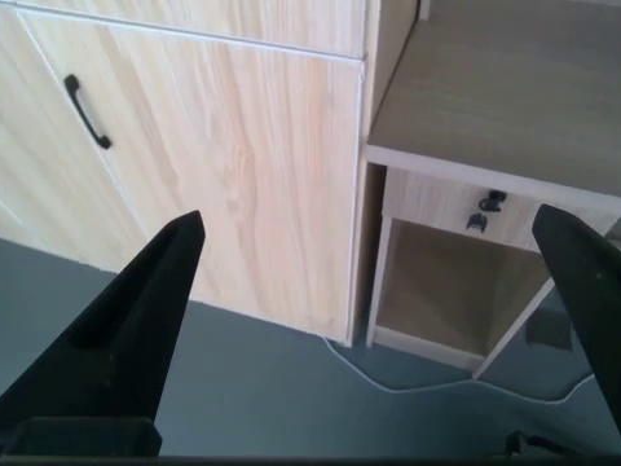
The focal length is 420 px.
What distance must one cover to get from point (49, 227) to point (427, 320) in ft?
3.199

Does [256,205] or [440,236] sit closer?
[256,205]

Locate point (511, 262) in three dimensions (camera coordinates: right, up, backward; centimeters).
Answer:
(46.5, -6.8, -94.3)

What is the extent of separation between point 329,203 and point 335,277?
20.6 centimetres

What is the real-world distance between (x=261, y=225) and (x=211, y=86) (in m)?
0.273

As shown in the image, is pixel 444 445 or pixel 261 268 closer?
pixel 261 268

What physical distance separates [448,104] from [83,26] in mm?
490

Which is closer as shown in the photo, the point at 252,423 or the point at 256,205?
the point at 256,205

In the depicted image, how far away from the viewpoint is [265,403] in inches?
41.12

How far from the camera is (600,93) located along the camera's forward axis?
23.20 inches

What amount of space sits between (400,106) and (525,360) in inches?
33.07

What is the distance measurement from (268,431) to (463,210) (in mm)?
737

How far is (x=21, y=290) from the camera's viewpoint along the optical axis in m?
1.276

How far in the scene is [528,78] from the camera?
61.7 centimetres

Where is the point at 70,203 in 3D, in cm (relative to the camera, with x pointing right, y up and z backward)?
(-52.5, 6.3, -92.9)

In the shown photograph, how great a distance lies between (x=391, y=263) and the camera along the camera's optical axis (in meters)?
0.915

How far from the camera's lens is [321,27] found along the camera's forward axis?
0.440m

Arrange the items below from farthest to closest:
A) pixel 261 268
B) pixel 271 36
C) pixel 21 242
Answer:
pixel 21 242
pixel 261 268
pixel 271 36

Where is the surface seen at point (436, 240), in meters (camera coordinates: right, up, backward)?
(0.354, -0.022, -1.157)

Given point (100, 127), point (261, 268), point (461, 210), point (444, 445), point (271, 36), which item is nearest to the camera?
point (271, 36)

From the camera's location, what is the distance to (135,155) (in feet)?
2.324

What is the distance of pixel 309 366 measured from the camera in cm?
109.4

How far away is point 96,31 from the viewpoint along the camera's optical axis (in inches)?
21.15
